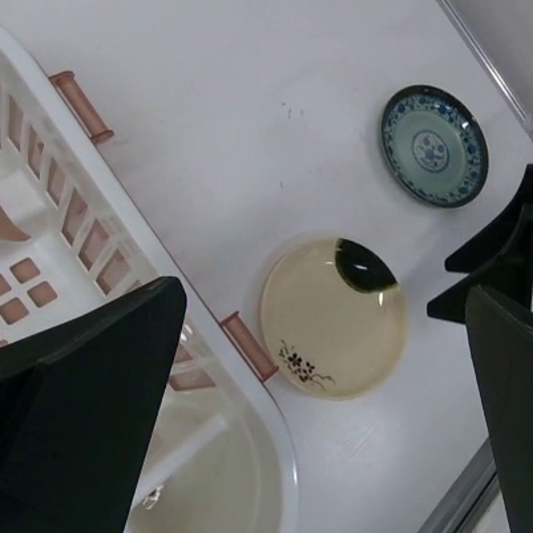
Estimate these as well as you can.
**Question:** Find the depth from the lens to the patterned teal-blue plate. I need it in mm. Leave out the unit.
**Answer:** 617

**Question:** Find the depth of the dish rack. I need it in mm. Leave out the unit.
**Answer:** 389

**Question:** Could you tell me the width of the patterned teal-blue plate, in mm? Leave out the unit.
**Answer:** 150

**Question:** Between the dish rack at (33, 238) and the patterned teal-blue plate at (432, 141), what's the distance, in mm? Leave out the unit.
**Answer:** 423

